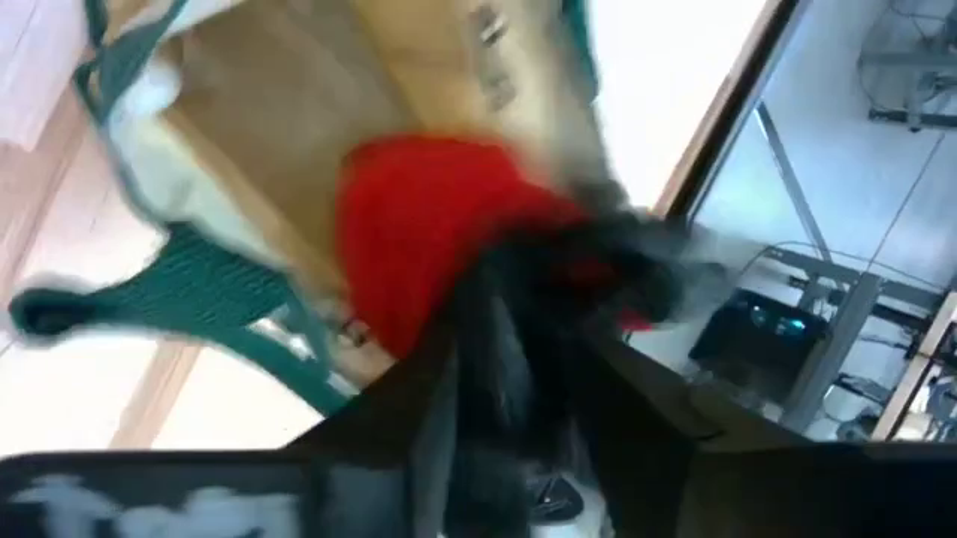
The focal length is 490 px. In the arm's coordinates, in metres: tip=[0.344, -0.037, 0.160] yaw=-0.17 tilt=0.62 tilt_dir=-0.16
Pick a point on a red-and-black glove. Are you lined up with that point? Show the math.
Red-and-black glove: pixel (426, 224)
Spot straight below the gripper: (522, 346)
Gap right in the picture ~ -0.007 m
Gap up in the picture ~ 0.023 m
Picture right, in the arm's axes = (cos(yaw), sin(yaw)) = (cos(-0.17), sin(-0.17)) = (0.986, -0.169)
Picture up, in the arm's axes = (-sin(yaw), cos(yaw)) = (0.169, 0.986)
Move = gap right * picture right + gap up * picture up = -0.007 * (0.986, -0.169) + 0.023 * (0.169, 0.986) = (-0.003, 0.024) m
Goal = tip + move = (0.344, -0.037) + (-0.003, 0.024) = (0.341, -0.013) m
Distance to move = sqrt((-0.003)**2 + 0.024**2) = 0.024 m
Lined up (within 0.02 m)? 0.024 >= 0.02, so no
